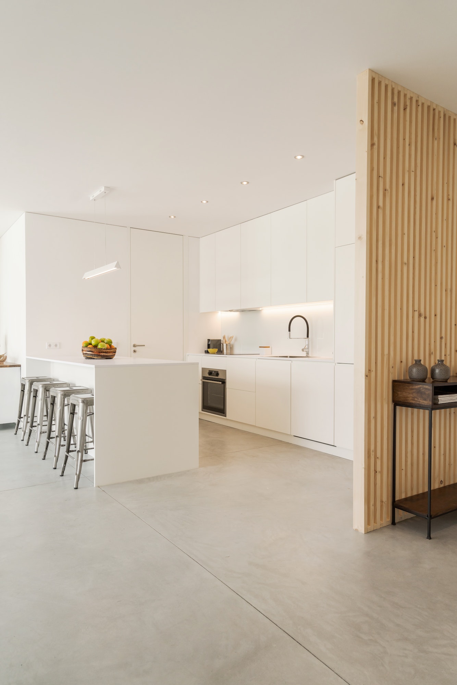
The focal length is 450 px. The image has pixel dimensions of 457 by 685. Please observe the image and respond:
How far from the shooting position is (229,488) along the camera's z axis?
11.4 ft

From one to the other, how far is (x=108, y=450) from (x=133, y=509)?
702 millimetres

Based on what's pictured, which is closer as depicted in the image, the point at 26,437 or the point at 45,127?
the point at 45,127

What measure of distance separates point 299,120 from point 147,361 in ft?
7.62

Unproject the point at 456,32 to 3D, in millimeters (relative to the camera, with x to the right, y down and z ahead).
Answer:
(1179, -1602, 2332)

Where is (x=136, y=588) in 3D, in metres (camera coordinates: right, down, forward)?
(-0.42, 1.13, 2.06)

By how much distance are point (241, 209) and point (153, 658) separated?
469 cm

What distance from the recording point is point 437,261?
3064 mm

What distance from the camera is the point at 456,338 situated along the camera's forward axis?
3.20 metres

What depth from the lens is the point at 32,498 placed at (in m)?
3.27

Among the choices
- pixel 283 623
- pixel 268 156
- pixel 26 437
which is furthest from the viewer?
pixel 26 437

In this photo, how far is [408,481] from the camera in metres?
2.94

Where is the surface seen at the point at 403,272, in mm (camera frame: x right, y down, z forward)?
(1107, -443, 2854)

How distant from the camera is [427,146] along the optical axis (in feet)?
9.86

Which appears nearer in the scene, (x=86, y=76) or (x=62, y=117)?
(x=86, y=76)

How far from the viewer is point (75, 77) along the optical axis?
2744 millimetres

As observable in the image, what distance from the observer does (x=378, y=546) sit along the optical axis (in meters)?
2.50

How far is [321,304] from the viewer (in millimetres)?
5176

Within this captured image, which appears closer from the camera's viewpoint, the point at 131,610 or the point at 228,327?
the point at 131,610

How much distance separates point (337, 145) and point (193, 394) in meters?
2.42

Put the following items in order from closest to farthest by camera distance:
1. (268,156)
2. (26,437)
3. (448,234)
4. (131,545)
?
(131,545) < (448,234) < (268,156) < (26,437)

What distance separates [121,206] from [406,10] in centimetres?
382

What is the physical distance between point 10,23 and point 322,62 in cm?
167
